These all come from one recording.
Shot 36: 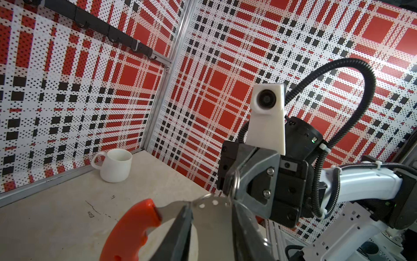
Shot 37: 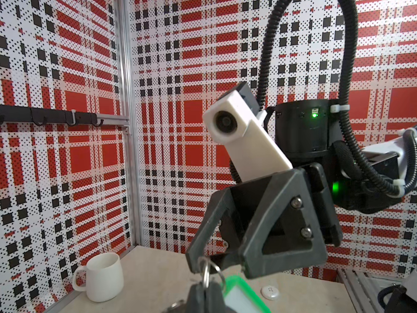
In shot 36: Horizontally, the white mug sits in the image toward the left.
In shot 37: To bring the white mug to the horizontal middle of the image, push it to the right.
